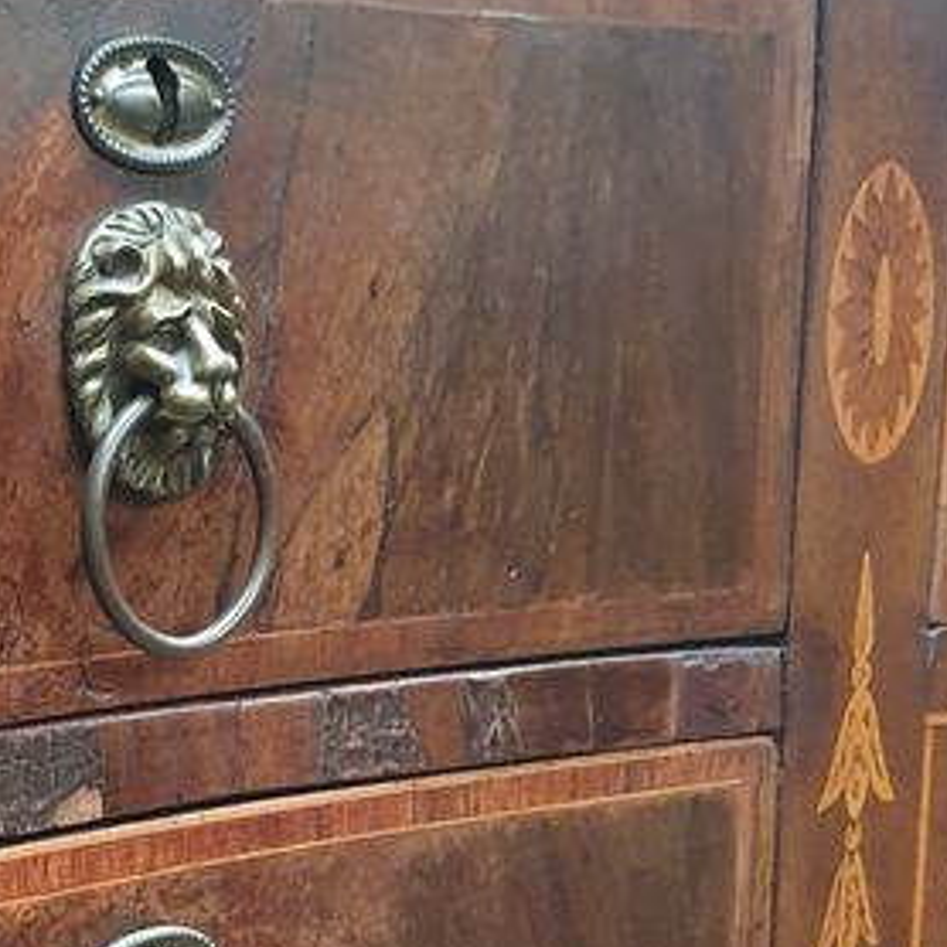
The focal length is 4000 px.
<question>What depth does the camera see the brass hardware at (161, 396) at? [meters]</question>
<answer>About 0.765 meters from the camera.</answer>
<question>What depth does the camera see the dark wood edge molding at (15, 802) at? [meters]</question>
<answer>About 0.780 meters from the camera.</answer>
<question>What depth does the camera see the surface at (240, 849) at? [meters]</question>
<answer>About 0.818 meters from the camera.</answer>
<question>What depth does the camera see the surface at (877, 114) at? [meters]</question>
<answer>About 0.882 meters from the camera.</answer>
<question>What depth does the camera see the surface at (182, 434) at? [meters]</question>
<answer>About 0.781 meters from the camera.</answer>
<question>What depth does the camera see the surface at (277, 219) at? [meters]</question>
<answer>About 0.790 meters from the camera.</answer>
